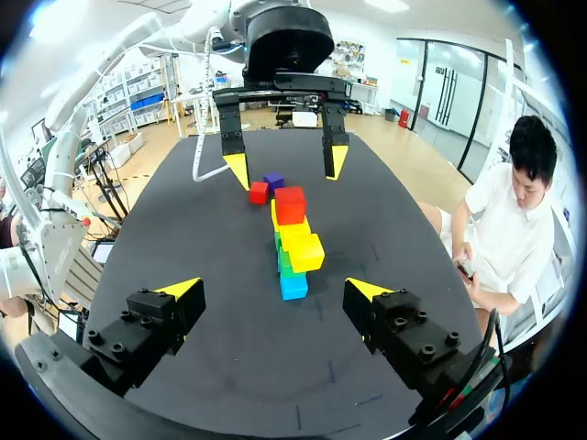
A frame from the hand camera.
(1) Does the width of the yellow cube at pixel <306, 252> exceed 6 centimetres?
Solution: nope
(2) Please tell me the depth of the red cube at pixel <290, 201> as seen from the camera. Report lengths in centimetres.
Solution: 20.2 centimetres
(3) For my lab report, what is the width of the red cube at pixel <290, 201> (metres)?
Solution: 0.032 metres
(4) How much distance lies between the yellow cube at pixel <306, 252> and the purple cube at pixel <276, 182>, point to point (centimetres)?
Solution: 22.1 centimetres
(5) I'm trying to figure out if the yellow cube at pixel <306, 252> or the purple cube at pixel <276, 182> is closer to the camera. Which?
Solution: the yellow cube
